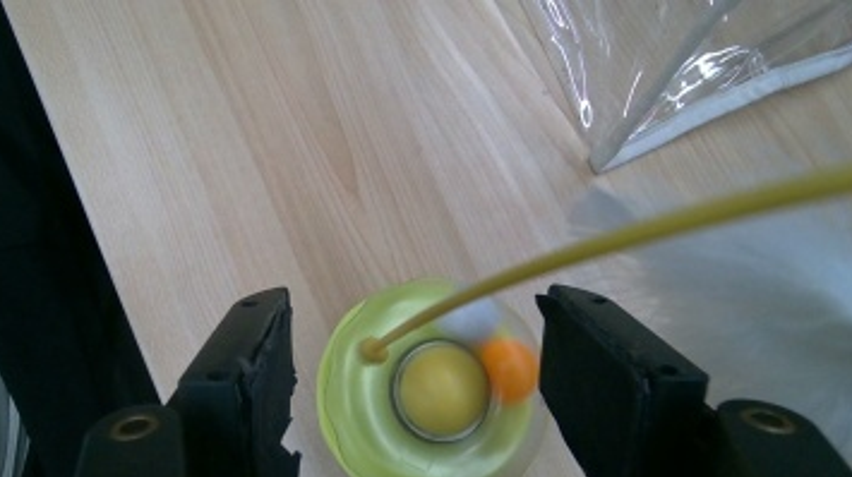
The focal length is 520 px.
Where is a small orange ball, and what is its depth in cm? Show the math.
Position in the image: (510, 360)
Edges: (500, 338), (524, 398)
Apparent span = √((524 - 500)² + (398 - 338)²) = 65 px
Physical span ≈ 2.3 cm
Depth = focal length · physical span / apparent span = 520 · 2.3 / 65 = 18.4 cm
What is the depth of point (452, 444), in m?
0.18
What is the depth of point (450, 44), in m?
0.27
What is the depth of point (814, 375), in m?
0.25
